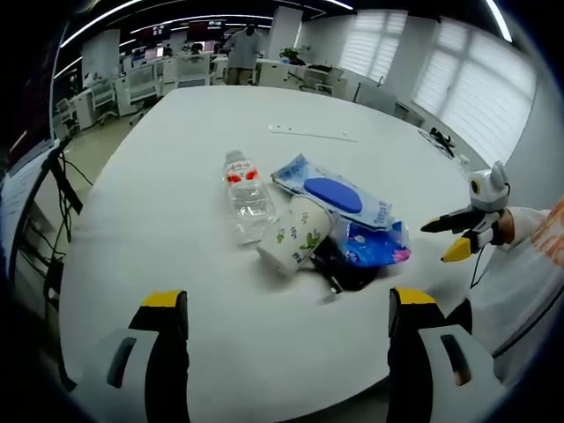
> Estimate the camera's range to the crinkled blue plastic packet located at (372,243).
Roughly 0.261m from the viewpoint.
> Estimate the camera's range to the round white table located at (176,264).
Roughly 0.208m from the viewpoint.
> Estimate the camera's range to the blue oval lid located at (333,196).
Roughly 0.308m from the viewpoint.
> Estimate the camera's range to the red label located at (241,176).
Roughly 0.255m from the viewpoint.
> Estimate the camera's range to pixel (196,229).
Roughly 0.249m from the viewpoint.
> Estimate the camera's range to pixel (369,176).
Roughly 0.433m from the viewpoint.
